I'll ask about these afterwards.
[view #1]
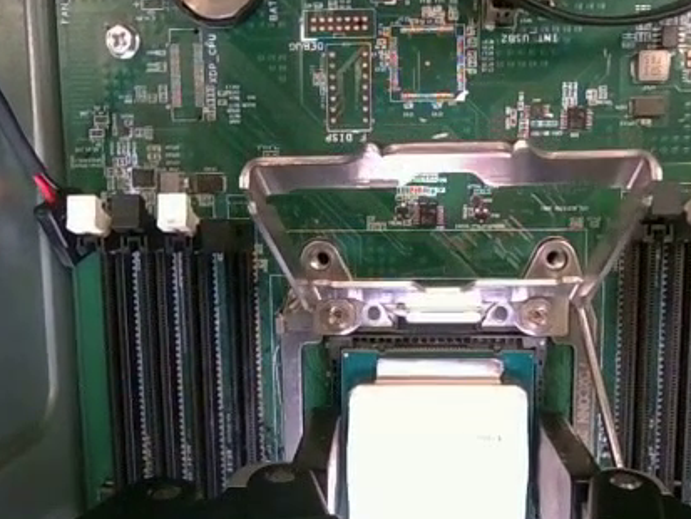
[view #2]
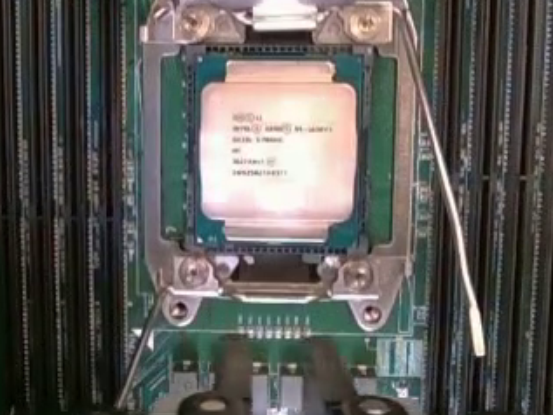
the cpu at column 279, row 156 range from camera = 19.0 centimeters
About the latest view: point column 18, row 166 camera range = 19.5 centimeters
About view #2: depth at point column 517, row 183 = 19.8 centimeters
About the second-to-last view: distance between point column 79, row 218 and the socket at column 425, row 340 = 8.3 centimeters
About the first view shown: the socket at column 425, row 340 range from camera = 15.7 centimeters
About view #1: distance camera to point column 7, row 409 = 14.9 centimeters
